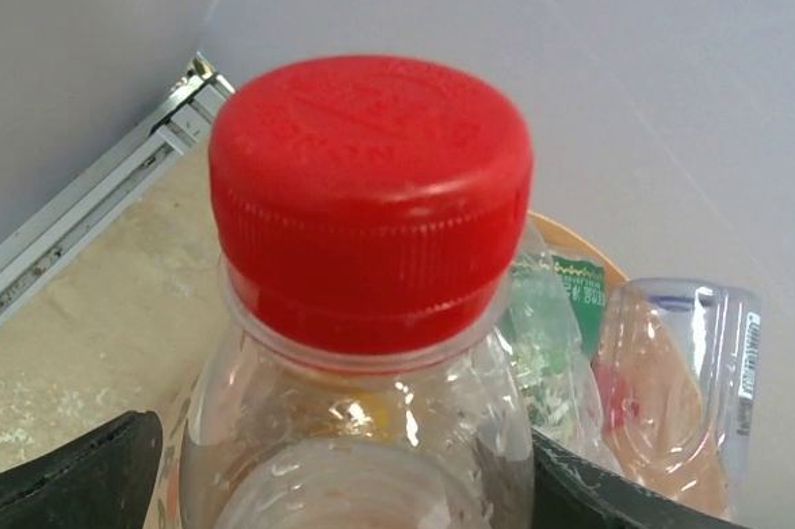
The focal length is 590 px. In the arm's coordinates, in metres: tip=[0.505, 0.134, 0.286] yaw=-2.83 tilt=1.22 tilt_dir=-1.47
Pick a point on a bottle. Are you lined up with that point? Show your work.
Bottle: pixel (356, 460)
Spot straight below the gripper: (129, 476)
Gap right in the picture ≈ -0.014 m (measured parallel to the ground, though from here the point appears right of the landing spot)
Gap up in the picture ≈ -0.014 m (measured parallel to the ground, though from here the point appears above the landing spot)
Picture right, in the arm's axes = (cos(yaw), sin(yaw)) = (cos(-2.83), sin(-2.83)) = (-0.952, -0.307)
Picture up, in the arm's axes = (-sin(yaw), cos(yaw)) = (0.307, -0.952)
Move = gap right * picture right + gap up * picture up = -0.014 * (-0.952, -0.307) + (-0.014) * (0.307, -0.952) = (0.009, 0.018) m
Goal = tip + move = (0.505, 0.134) + (0.009, 0.018) = (0.514, 0.152) m
Distance to move = sqrt(0.009^2 + 0.018^2) = 0.02012 m
Lined up (within 0.02 m)? 0.02012 >= 0.02, so no
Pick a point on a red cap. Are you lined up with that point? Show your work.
Red cap: pixel (396, 203)
Spot straight below the gripper: (129, 476)
Gap right in the picture ≈ -0.030 m (measured parallel to the ground, though from here the point appears right of the landing spot)
Gap up in the picture ≈ 0.013 m
Picture right, in the arm's axes = (cos(yaw), sin(yaw)) = (cos(-2.83), sin(-2.83)) = (-0.952, -0.307)
Picture up, in the arm's axes = (-sin(yaw), cos(yaw)) = (0.307, -0.952)
Move = gap right * picture right + gap up * picture up = -0.030 * (-0.952, -0.307) + 0.013 * (0.307, -0.952) = (0.033, -0.003) m
Goal = tip + move = (0.505, 0.134) + (0.033, -0.003) = (0.538, 0.131) m
Distance to move = sqrt(0.033^2 + (-0.003)^2) = 0.033 m
Lined up (within 0.02 m)? 0.033 >= 0.02, so no
